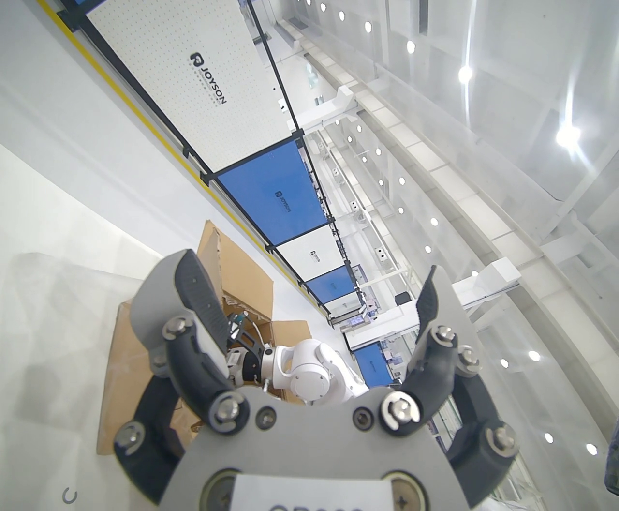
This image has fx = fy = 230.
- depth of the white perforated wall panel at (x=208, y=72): 182 cm.
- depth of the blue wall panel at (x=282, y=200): 310 cm.
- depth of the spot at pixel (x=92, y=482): 26 cm.
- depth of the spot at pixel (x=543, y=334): 456 cm.
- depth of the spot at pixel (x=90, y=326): 35 cm.
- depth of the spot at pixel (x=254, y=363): 43 cm.
